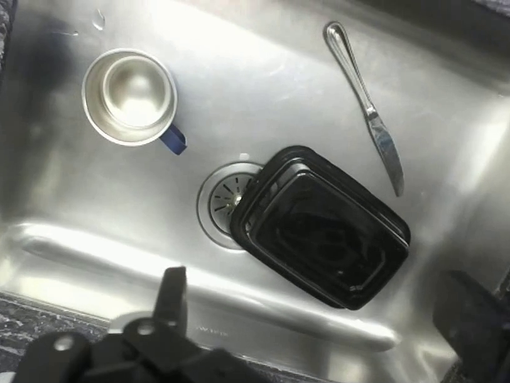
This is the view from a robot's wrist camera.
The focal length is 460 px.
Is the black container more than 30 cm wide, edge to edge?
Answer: Nope.
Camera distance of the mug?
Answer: About 50.3 cm from the camera.
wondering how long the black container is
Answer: It measures roughly 21.2 cm.
